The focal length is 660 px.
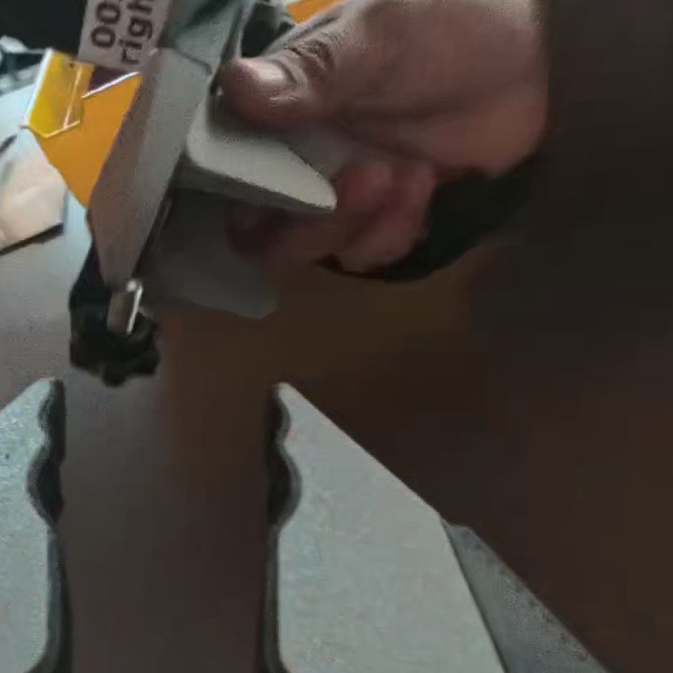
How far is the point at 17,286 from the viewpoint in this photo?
1.374 feet

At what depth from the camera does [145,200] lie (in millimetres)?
147

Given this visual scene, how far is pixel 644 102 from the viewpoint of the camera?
10.00 inches

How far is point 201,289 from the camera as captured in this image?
20.1 centimetres

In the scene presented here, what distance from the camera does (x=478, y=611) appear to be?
0.269ft

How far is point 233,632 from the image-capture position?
199 millimetres

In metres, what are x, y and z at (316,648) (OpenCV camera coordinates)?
(-0.003, 0.036, 0.072)

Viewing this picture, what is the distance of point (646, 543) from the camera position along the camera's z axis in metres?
0.201

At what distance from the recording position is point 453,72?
9.05 inches

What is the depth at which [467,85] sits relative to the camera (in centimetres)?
23.4
